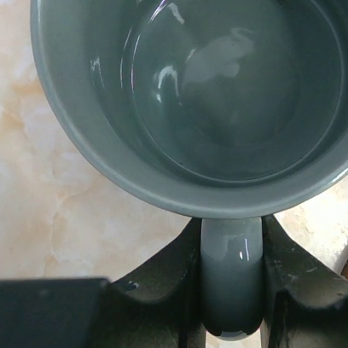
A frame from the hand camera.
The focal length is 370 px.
| point 21,137 camera depth | 0.206 metres |
| distance camera to the grey mug near 225,75 | 0.147 metres |
| camera distance point 326,201 minus point 246,306 | 0.081 metres |
| the grey mug near 225,75 to point 103,140 straight line | 0.069 metres |
| point 326,201 to point 21,137 dist | 0.162 metres |
| spatial distance point 246,306 to point 279,242 | 0.020 metres |
| point 279,242 range from camera | 0.102 metres |
